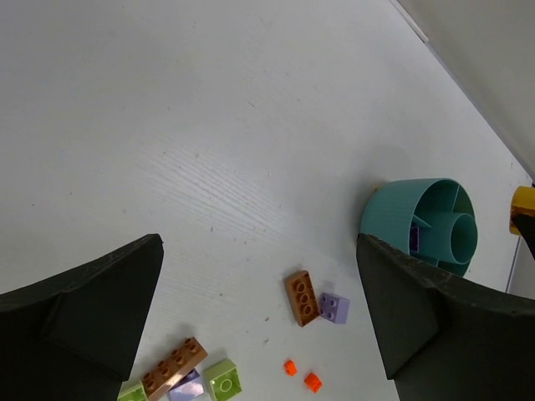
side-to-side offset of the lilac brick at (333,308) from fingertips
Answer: 0.087 metres to the right
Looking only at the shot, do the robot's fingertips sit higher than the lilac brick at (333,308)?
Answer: yes
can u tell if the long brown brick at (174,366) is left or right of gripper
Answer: left
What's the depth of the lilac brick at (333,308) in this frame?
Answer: 0.413 metres
